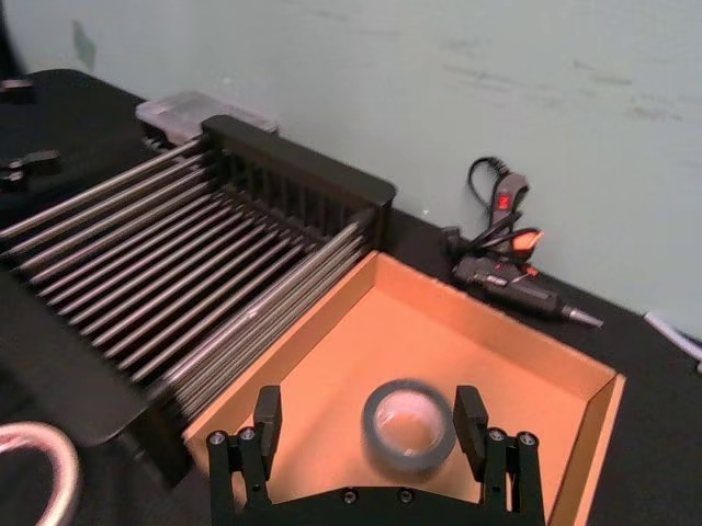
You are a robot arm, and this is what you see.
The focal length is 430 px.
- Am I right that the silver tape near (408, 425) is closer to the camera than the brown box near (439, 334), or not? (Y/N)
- Y
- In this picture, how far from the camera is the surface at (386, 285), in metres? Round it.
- Relative to the camera, the surface at (386, 285) sits at a depth of 0.38 metres.
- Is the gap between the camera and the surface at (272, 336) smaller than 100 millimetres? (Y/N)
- N
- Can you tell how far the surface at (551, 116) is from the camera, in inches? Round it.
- Looking through the camera, the surface at (551, 116) is about 13 inches away.
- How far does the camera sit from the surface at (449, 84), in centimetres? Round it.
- The camera is separated from the surface at (449, 84) by 36 centimetres.
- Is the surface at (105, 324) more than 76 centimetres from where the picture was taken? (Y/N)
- N
